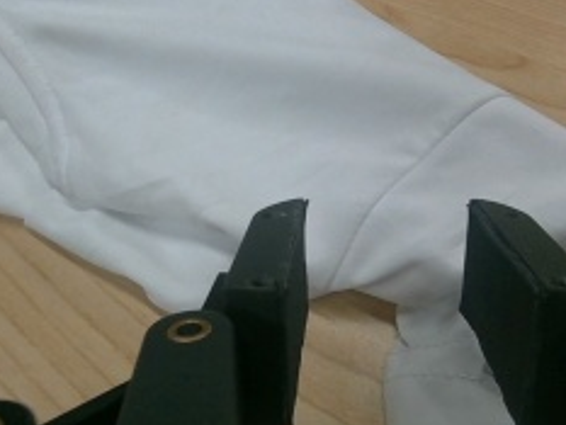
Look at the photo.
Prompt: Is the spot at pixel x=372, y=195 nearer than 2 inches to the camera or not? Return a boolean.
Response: False

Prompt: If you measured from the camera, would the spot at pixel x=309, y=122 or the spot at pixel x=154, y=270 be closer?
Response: The spot at pixel x=309, y=122.

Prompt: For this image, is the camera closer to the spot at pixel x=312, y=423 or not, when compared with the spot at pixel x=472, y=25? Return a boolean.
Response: True

